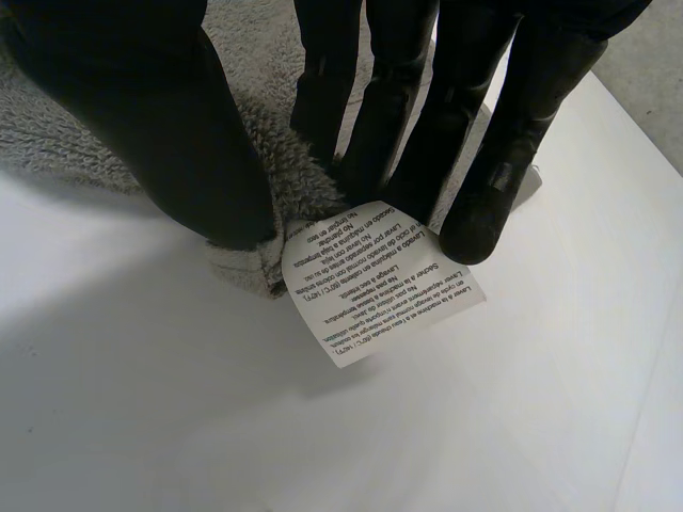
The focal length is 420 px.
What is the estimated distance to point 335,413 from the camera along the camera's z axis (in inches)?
6.01

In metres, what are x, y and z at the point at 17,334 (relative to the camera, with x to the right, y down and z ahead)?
(-0.091, 0.023, 0.119)

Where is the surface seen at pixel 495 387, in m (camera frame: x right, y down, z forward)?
(0.075, 0.064, 0.199)

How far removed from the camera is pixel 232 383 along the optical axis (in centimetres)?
13.9

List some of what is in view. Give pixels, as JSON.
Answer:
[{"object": "label", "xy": [379, 276]}]

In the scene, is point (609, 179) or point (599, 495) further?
point (609, 179)

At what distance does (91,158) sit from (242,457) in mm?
113

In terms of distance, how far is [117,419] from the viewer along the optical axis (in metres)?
0.12

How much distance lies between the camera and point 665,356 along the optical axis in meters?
0.29

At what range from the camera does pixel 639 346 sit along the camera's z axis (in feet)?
0.91

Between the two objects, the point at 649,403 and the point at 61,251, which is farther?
the point at 649,403

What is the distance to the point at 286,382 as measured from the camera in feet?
0.49

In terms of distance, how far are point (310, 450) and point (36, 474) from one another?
78 millimetres

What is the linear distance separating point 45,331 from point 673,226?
535mm

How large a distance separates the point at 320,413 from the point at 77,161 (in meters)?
0.12

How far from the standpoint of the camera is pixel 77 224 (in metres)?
0.14

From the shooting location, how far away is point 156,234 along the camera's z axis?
150 mm

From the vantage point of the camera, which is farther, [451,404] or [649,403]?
[649,403]
